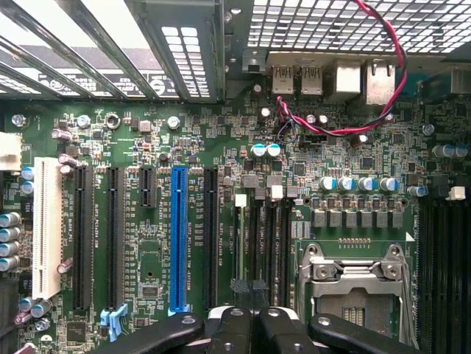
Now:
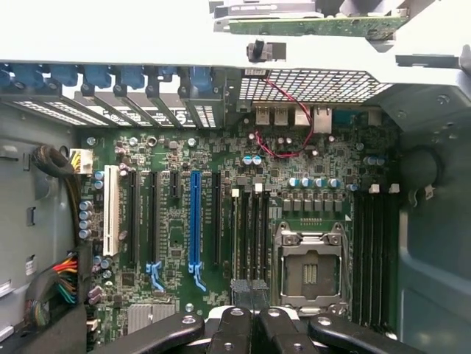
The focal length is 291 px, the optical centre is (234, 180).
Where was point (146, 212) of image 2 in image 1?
[104, 230]
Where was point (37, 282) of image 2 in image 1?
out of view
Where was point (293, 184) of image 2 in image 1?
[329, 185]
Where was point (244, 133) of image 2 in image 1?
[254, 108]
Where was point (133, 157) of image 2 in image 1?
[84, 145]
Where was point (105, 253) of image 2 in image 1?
[35, 295]
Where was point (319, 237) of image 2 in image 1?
[368, 268]
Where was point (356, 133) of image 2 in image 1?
[422, 109]
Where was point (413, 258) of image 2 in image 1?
out of view
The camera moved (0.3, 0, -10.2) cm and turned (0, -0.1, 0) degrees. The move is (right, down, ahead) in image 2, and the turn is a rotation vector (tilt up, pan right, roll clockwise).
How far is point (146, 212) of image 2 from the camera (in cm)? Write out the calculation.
In image 1: (104, 230)
Lens distortion: small
Corrected for the turn = (104, 230) rotated by (0, 0.1, 0) degrees = (105, 230)
Parallax in x = 105 - 146 = -41 px
Pixels from centre = 105 - 234 = -129 px
Depth = (focal length × move right - pixels from centre × move ahead) / parallax = (291 × 0.3 - (-129) × (-10.2)) / (-41) = (87.3 - 1315.8) / (-41) = -1228.5 / (-41) = 30.0 cm
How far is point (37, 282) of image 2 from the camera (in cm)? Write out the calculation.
In image 1: out of view, so can't triangulate
Depth ≈ 22.6 cm
